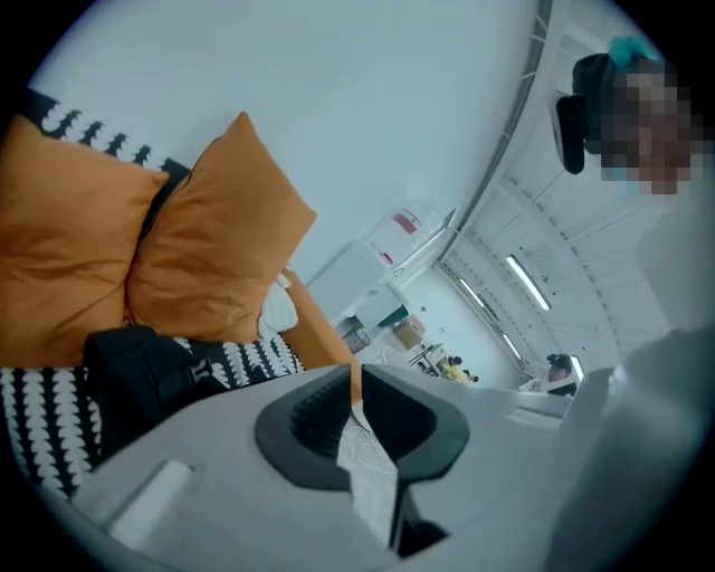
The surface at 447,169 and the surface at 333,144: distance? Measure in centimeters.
Approximately 107.4 centimeters
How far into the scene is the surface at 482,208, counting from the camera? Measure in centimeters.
Approximately 244.6 centimeters
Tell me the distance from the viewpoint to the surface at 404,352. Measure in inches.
Approximately 145.6 inches
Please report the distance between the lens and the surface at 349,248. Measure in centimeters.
Approximately 110.4 centimeters
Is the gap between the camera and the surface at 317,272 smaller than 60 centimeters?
Nope
